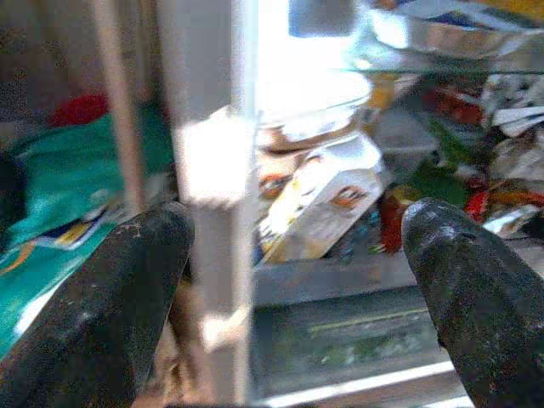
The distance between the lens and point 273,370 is 467 millimeters.
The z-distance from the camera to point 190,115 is 144 millimeters.
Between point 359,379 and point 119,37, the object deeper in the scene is point 359,379.
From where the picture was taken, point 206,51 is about 129 millimeters away.
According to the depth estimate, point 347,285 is 518 millimeters from the camera.
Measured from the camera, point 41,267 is 427 millimeters away.
